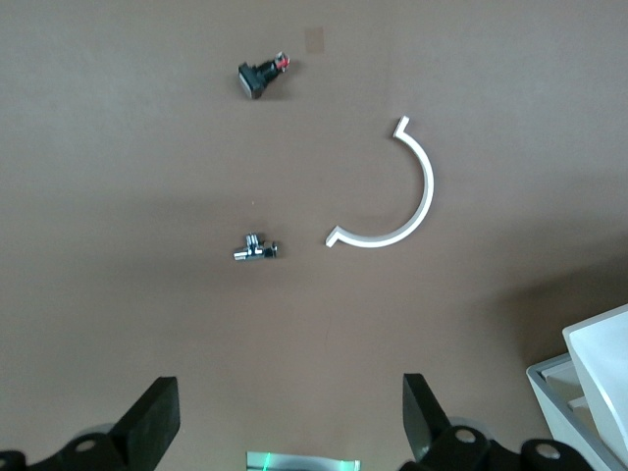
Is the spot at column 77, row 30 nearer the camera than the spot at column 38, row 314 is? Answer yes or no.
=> Yes
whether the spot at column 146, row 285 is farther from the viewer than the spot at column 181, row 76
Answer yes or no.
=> Yes
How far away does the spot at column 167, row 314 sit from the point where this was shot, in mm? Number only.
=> 579
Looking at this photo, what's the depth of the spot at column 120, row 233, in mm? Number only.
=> 550
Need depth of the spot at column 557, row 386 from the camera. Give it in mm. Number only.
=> 536
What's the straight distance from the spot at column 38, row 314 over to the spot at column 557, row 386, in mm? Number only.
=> 787
